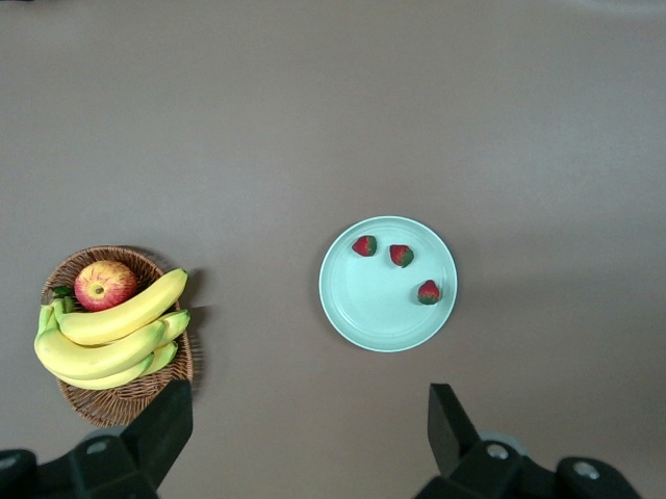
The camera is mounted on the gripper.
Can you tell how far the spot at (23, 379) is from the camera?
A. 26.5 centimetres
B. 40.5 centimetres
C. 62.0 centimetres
C
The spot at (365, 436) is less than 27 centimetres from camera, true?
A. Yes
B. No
B
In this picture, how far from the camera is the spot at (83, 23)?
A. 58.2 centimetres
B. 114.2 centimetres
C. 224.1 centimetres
A
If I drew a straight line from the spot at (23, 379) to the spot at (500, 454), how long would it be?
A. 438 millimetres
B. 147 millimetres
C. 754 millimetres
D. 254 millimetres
C
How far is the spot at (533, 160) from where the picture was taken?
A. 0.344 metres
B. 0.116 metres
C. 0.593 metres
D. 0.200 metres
C
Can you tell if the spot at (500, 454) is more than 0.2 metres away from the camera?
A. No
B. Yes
A
